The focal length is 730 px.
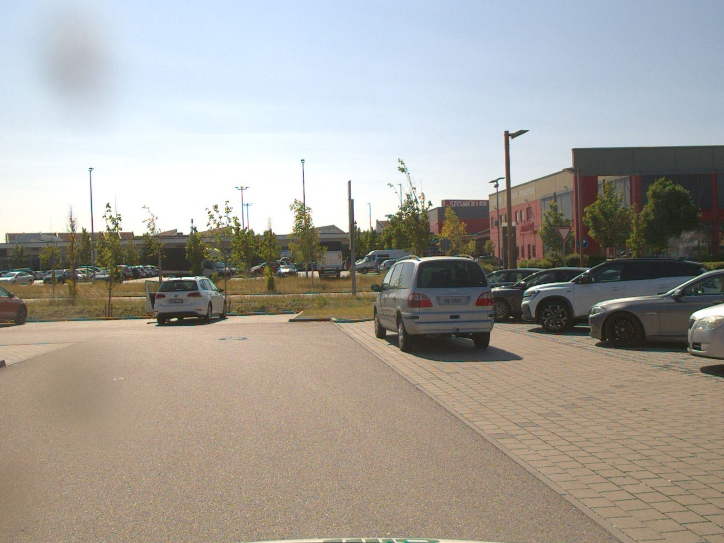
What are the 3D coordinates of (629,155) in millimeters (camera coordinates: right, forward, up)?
(26481, 73197, 10967)

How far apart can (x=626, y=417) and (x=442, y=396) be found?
7.58 ft

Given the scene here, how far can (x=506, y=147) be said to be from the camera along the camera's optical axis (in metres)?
26.2

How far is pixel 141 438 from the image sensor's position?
22.2 ft

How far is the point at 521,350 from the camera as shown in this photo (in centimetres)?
1368

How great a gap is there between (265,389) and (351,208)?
103 ft

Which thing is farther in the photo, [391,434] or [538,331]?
[538,331]

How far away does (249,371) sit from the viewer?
36.5 feet

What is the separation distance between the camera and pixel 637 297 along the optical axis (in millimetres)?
13994

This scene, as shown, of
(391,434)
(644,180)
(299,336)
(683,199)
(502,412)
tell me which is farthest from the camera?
(644,180)

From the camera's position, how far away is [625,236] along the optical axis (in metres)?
64.8

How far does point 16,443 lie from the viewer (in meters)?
6.44

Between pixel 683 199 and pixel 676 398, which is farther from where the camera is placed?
pixel 683 199

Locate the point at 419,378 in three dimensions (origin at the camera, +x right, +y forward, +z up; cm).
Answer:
(83, 1062, -147)

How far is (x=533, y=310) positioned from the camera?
1753 cm

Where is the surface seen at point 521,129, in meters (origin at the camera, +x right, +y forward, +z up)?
(5.67, 26.22, 4.83)

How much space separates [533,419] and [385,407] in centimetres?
168

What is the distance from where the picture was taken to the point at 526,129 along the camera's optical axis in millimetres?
26212

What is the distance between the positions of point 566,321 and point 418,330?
528cm

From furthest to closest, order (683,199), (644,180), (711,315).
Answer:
(644,180) > (683,199) > (711,315)

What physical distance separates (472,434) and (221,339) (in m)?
10.6

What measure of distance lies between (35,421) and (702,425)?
6.51m

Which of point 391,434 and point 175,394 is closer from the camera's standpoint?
point 391,434
